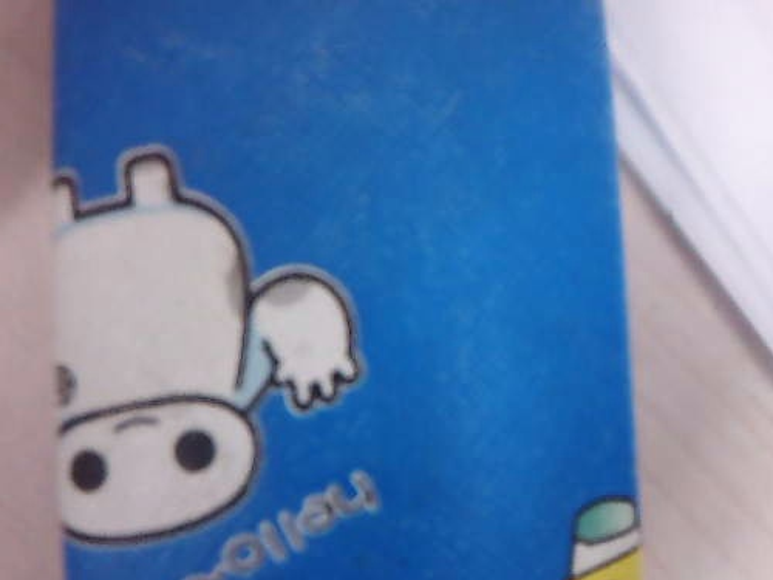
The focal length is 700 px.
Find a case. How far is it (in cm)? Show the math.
Position in the image: (427, 310)
Edge pixels: (54, 373), (629, 368)
Span in pixels = √((629 − 54)² + (373 − 368)²) = 575 px
True span ≈ 6.1 cm
Depth = focal length × true span / span in pixels = 700 × 6.1 / 575 = 7.4 cm
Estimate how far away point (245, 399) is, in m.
0.075
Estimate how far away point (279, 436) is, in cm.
7.5
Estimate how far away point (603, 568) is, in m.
0.079
